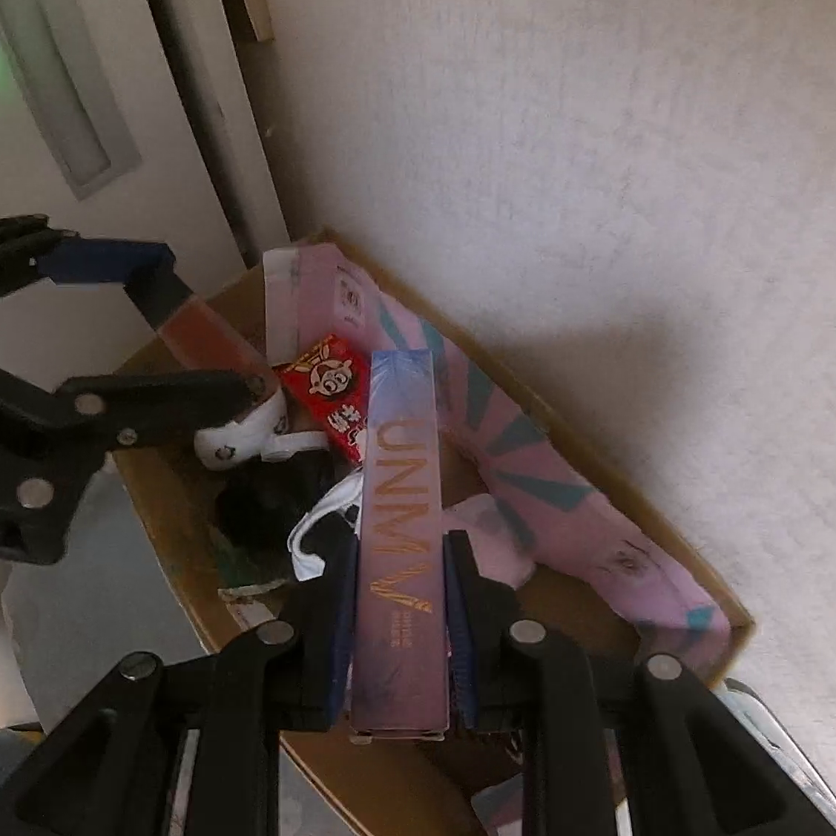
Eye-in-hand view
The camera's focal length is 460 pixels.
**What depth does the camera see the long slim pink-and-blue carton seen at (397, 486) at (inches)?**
The long slim pink-and-blue carton seen at (397, 486) sits about 5.0 in away.

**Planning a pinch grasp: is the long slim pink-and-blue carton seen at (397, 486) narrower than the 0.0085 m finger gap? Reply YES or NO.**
NO

